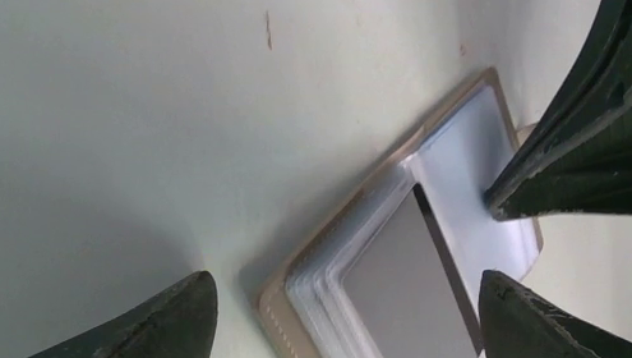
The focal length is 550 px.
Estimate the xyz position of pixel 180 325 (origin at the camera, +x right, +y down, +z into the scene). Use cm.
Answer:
(-3.0, 3.3, 12.3)

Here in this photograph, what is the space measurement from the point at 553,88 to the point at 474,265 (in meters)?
0.130

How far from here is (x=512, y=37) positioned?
269 mm

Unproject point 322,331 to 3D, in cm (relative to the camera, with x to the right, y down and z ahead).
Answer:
(0.2, 4.7, 16.7)

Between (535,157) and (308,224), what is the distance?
0.097 meters

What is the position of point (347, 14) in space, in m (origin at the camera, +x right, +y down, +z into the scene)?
(0.011, -0.056, 0.192)

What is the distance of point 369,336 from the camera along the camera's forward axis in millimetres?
171

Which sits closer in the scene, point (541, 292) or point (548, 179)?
point (548, 179)

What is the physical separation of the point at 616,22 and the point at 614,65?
1.5 cm

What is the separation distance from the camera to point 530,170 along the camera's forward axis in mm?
214

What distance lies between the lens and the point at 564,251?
31.1cm

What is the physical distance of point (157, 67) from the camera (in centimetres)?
14.5

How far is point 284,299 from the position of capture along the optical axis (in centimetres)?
16.7

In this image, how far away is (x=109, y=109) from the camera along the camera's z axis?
0.448 ft

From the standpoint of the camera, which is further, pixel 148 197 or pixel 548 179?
pixel 548 179

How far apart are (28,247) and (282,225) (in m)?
0.072

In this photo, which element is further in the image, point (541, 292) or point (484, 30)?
point (541, 292)

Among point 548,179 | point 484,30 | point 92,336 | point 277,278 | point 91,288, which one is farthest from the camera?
point 484,30

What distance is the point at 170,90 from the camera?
0.484 feet

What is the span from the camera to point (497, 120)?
0.249 m

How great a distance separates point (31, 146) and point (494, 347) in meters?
0.116

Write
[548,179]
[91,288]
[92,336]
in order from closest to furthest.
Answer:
1. [92,336]
2. [91,288]
3. [548,179]

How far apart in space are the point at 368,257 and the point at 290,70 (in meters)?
0.064
